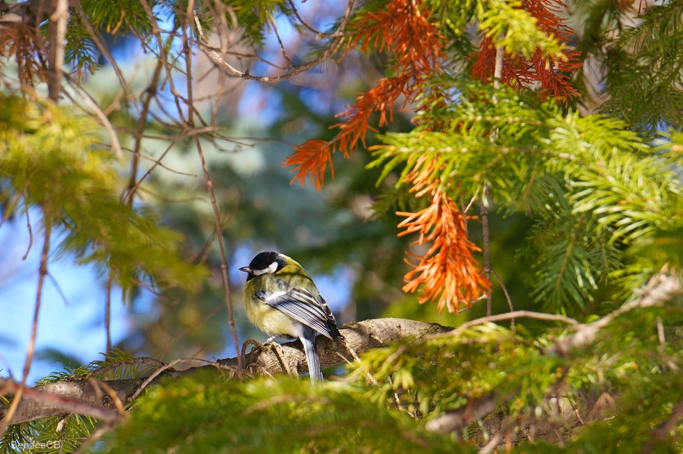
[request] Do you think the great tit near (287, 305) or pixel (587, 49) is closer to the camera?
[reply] Pixel (587, 49).
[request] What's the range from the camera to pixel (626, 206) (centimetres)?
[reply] 41.4 centimetres.
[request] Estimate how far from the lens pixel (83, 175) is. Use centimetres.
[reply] 39.3 centimetres.
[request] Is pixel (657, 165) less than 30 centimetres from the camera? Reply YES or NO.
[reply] NO.
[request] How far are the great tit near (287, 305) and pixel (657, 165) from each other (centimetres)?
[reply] 41.7 centimetres.
